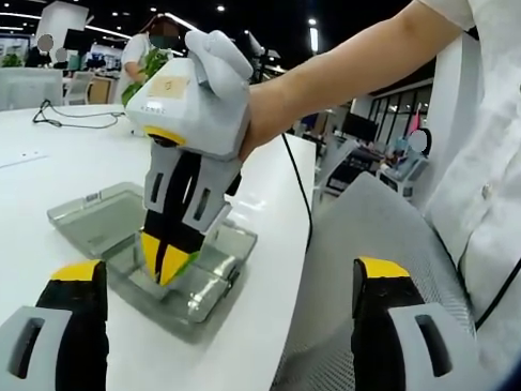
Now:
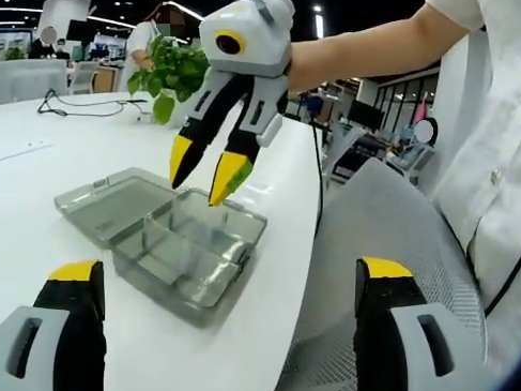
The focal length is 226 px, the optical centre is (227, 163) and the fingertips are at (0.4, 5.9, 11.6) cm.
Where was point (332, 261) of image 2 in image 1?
[324, 275]
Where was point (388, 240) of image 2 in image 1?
[381, 251]
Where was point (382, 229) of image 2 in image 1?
[374, 243]
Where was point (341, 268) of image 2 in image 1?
[334, 281]
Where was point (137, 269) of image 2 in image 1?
[128, 283]
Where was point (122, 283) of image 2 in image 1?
[114, 296]
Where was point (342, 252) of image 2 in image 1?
[335, 265]
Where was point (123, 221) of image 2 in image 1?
[115, 235]
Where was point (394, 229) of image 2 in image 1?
[385, 243]
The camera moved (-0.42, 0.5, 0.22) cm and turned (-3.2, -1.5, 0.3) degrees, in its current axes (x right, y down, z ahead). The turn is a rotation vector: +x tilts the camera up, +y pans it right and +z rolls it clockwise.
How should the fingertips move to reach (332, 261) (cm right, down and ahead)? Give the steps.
Same point in image 1: (324, 275)
Lens distortion: too large to triangulate
Estimated depth ≈ 28.1 cm
Right of the camera ≈ 15.3 cm
Down from the camera ≈ 14.3 cm
From the fingertips = (right, down, depth) − fingertips = (15.3, 14.3, 28.1) − (0.4, 5.9, 11.6) = (14.9, 8.4, 16.5) cm
Between the fingers? no
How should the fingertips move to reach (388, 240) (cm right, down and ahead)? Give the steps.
Same point in image 1: (381, 251)
Lens distortion: too large to triangulate
Estimated depth ≈ 21.8 cm
Right of the camera ≈ 20.3 cm
Down from the camera ≈ 9.6 cm
From the fingertips = (right, down, depth) − fingertips = (20.3, 9.6, 21.8) − (0.4, 5.9, 11.6) = (19.9, 3.7, 10.2) cm
Between the fingers? no
